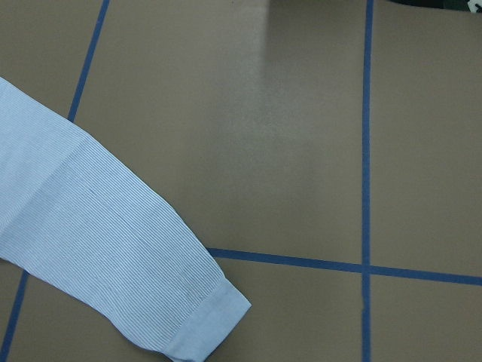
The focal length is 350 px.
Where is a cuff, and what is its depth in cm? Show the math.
Pixel: (220, 312)
Endpoints: (192, 314), (222, 340)
Apparent size = √((222 - 192)² + (340 - 314)²) = 40 px
Actual size ≈ 4.4 cm
Depth = focal length × actual size / apparent size = 350 × 4.4 / 40 = 38.5 cm
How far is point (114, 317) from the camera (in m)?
0.395
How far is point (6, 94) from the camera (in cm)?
48.3
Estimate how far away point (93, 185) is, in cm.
44.5
